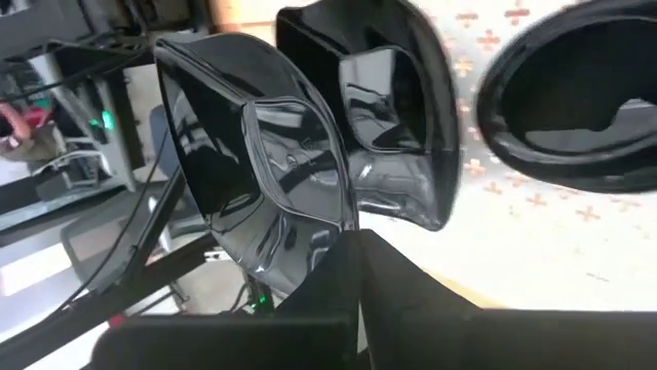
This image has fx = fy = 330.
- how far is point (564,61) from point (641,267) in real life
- about 75 mm
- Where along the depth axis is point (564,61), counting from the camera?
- about 82 mm
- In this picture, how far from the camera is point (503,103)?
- about 96 mm
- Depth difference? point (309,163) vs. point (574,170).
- about 25 mm
